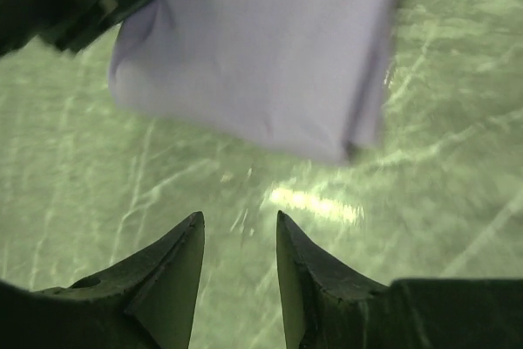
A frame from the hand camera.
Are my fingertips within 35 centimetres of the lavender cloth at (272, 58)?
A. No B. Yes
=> B. Yes
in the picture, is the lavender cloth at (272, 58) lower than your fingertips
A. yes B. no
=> B. no
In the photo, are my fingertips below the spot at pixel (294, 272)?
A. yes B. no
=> B. no
